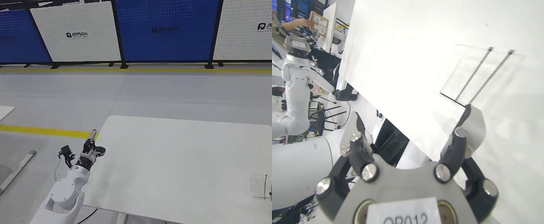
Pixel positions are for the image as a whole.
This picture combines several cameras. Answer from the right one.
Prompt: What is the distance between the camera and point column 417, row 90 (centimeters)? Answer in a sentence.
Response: Measured from the camera, point column 417, row 90 is 25.9 centimeters away.

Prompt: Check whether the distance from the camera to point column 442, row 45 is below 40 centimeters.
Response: Yes

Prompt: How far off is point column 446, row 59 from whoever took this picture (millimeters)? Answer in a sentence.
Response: Point column 446, row 59 lies at roughly 218 millimeters from the camera.

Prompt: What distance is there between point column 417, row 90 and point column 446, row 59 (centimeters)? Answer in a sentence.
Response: In the real scene, point column 417, row 90 and point column 446, row 59 are separated by 9.6 centimeters, point to point.

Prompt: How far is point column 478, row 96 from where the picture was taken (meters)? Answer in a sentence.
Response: Point column 478, row 96 appears at a camera distance of 0.177 meters.

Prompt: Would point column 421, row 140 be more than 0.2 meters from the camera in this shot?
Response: Yes

